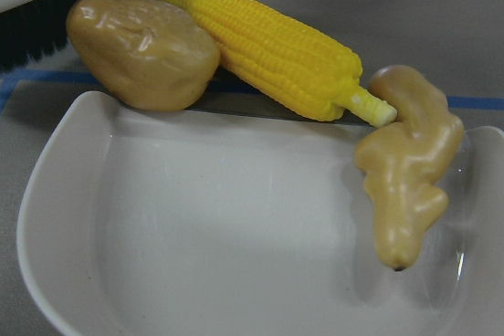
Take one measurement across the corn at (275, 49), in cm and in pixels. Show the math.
True size: about 4.6 cm
Opposite edges: (254, 86), (293, 19)
Size in pixels = sqrt((293 - 254)^2 + (86 - 19)^2) = 78 px
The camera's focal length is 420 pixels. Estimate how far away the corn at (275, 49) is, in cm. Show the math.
Distance = focal length * true size / size in pixels = 420 * 4.6 / 78 = 24.8 cm
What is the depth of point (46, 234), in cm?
19.2
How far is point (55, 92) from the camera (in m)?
0.281
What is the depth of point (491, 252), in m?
0.203
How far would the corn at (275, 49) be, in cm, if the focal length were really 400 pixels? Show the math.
Distance = focal length * true size / size in pixels = 400 * 4.6 / 78 = 23.6 cm
